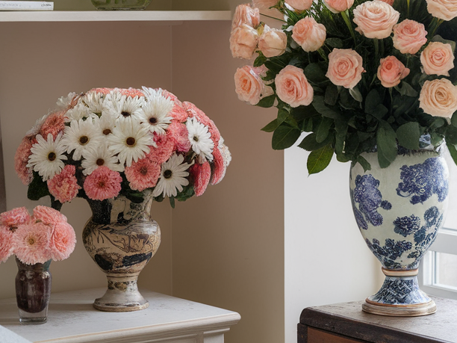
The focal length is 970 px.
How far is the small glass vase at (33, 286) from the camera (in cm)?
205.3
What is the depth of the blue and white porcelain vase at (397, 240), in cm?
190.0
